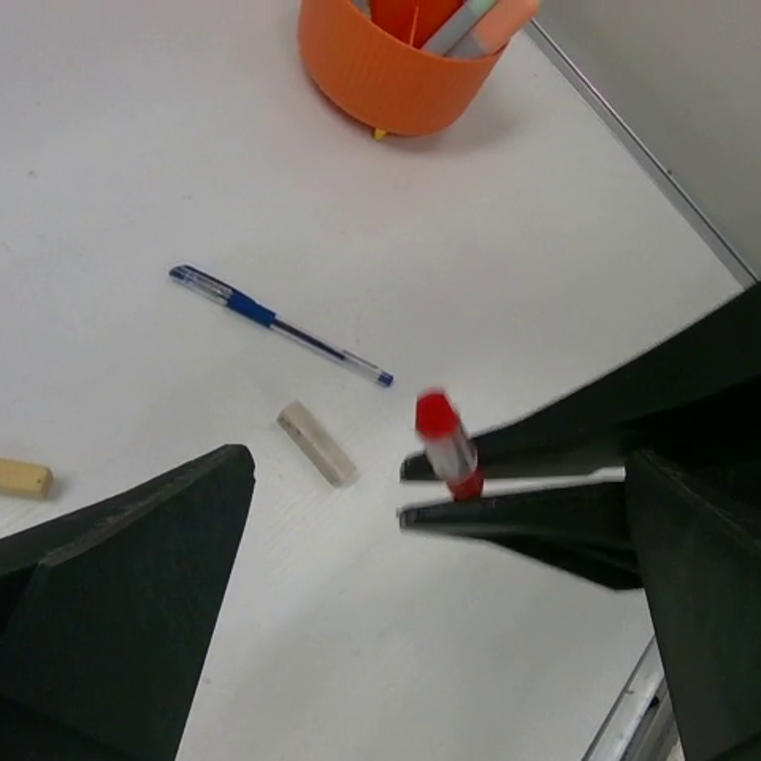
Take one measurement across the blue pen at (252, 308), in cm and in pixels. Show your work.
Actual size ≈ 15.0 cm
Endpoints: (171, 268), (393, 380)
Apparent size = √((393 − 171)² + (380 − 268)²) = 249 px
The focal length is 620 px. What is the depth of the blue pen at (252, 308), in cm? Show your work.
Distance = focal length × actual size ÷ apparent size = 620 × 15.0 ÷ 249 = 37.3 cm
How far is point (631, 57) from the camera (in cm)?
69.4
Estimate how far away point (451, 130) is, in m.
0.528
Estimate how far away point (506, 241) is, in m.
0.507
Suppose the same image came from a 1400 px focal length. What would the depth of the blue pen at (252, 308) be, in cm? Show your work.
Distance = focal length × actual size ÷ apparent size = 1400 × 15.0 ÷ 249 = 84.3 cm
